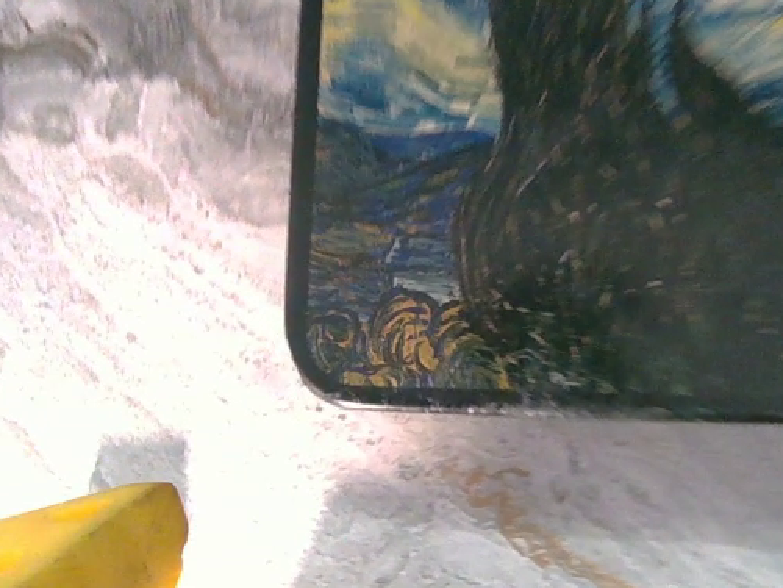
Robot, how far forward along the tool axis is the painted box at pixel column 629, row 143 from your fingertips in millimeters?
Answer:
42 millimeters in the pointing direction.
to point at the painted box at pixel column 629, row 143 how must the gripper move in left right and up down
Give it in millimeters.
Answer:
That's 25 millimeters to the right and 47 millimeters up.
